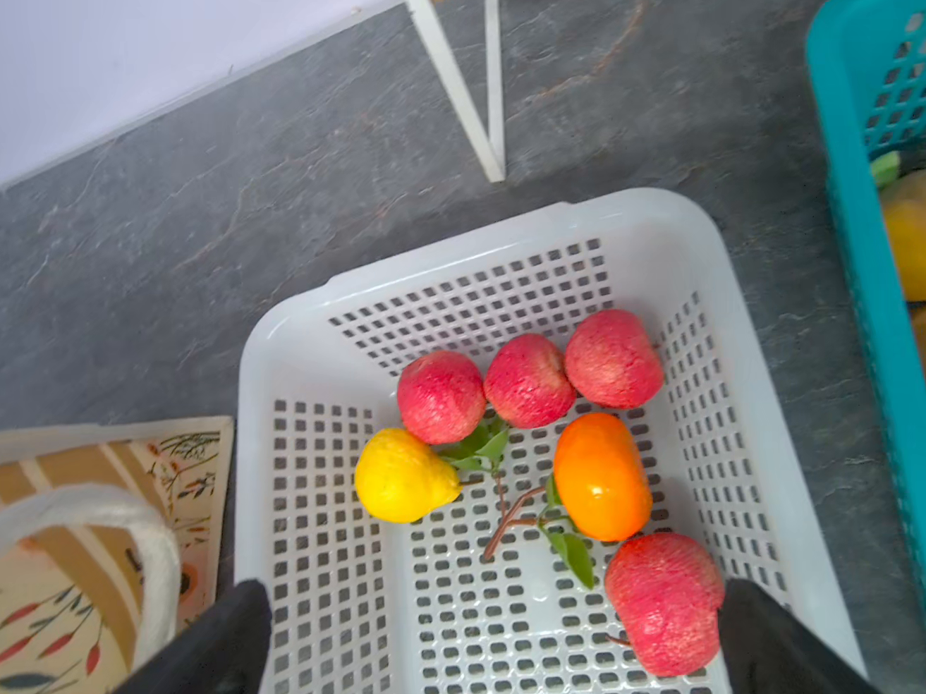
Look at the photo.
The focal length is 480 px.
Input: Would the apple at (663, 602) be cut away before the middle if you cropped the photo bit by bit from its left side?
Output: no
Input: If x were measured rightward from the left edge, which of the apple at (663, 602) and the image centre would have the higher x, the object or the centre?
Output: the object
